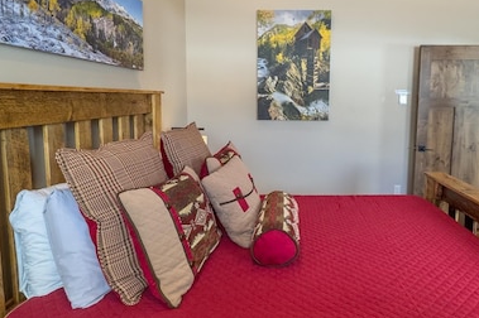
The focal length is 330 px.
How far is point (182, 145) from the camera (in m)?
1.783
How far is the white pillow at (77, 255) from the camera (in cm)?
107.0
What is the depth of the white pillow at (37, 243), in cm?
110.6
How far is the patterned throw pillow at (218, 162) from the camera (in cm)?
177.6
